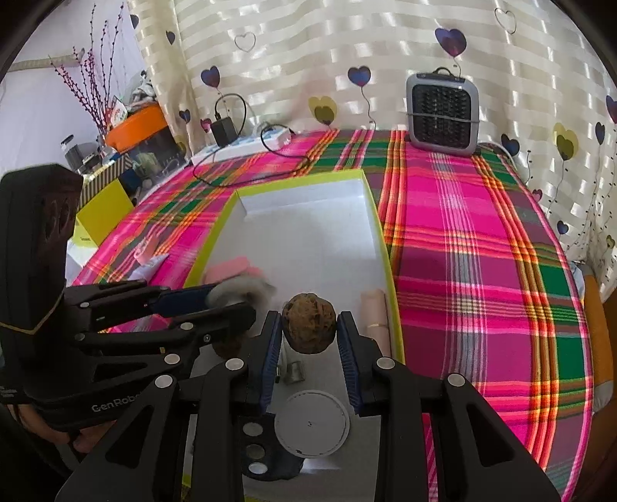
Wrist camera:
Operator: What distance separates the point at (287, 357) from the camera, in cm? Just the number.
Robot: 14.7
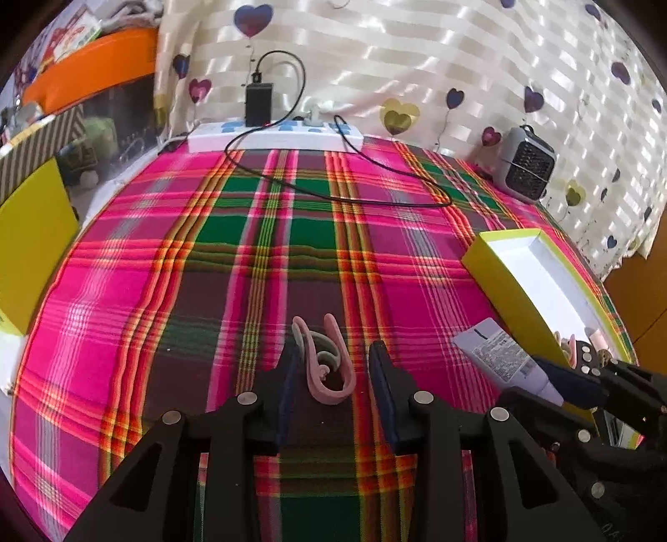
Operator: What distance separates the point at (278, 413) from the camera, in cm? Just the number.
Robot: 7.3
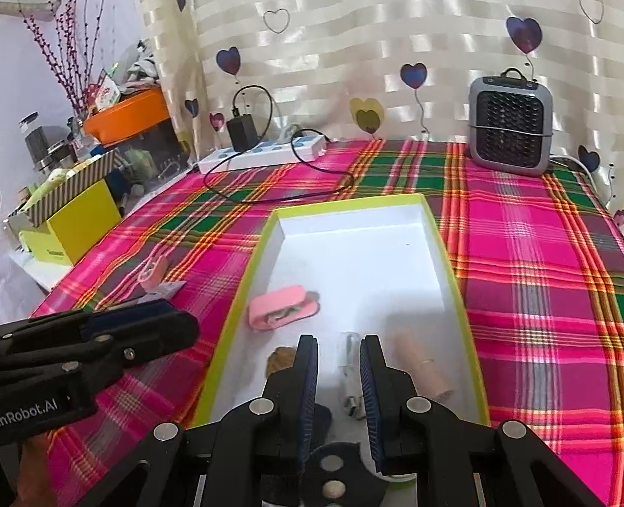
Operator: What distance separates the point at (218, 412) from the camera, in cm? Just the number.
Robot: 16.6
